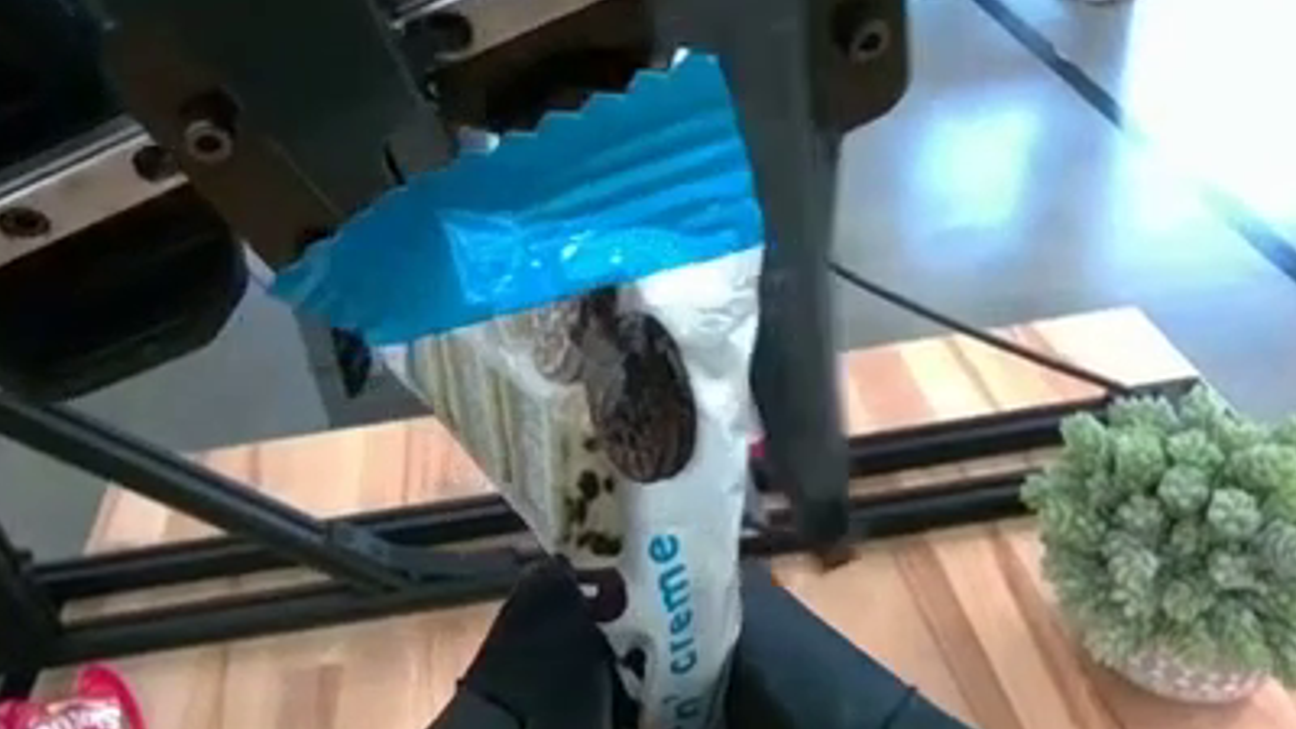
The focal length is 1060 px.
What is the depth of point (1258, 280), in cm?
225.5
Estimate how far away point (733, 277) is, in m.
0.071
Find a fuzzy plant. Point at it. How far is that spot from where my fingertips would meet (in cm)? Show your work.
Where the fingertips would meet: pixel (688, 617), depth ≈ 10.9 cm
Fuzzy plant: pixel (1213, 539), depth ≈ 45.0 cm
Forward = object depth - fingertip depth = 45.0 - 10.9 = 34.1 cm
Right of the fingertips ≈ 26.0 cm
Down from the fingertips ≈ 2.5 cm
Distance = √(forward² + right² + down²) = √(34.1² + 26.0² + 2.5²) = 43.0 cm
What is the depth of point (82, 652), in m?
0.630
